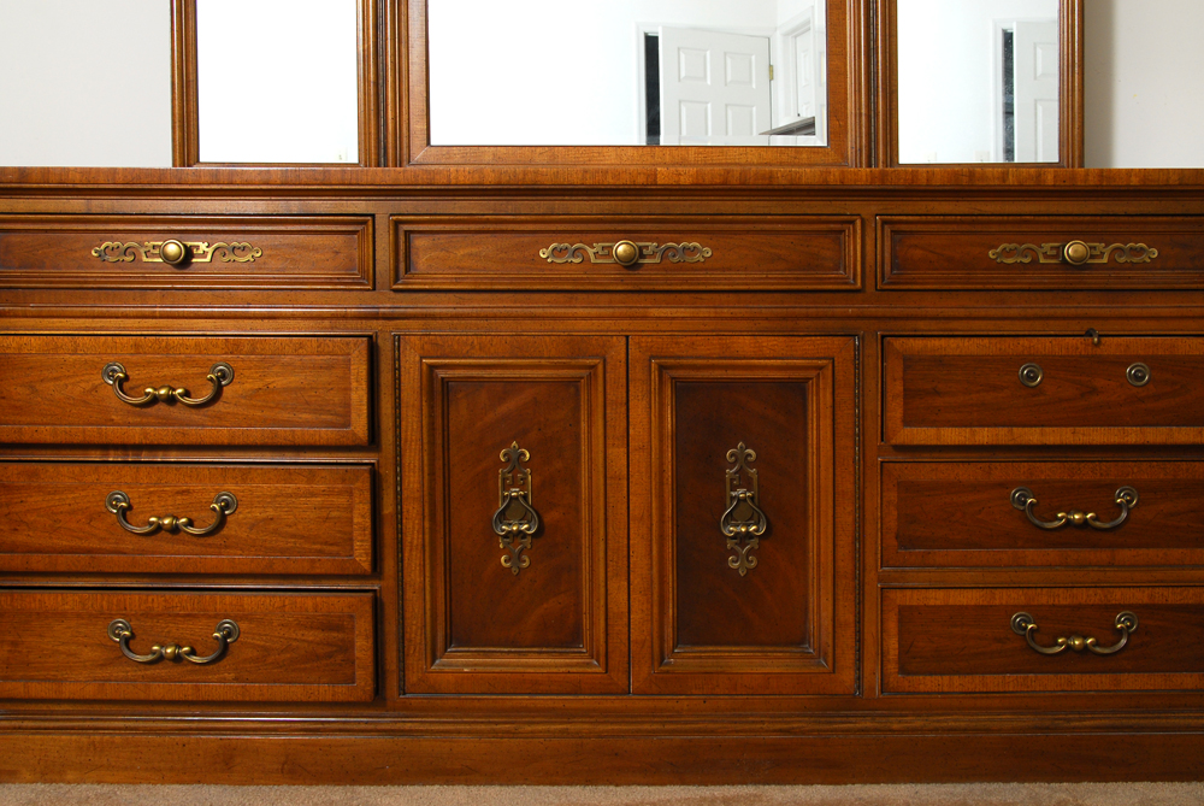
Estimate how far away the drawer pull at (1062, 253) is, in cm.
151.8
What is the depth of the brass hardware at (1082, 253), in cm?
151.8
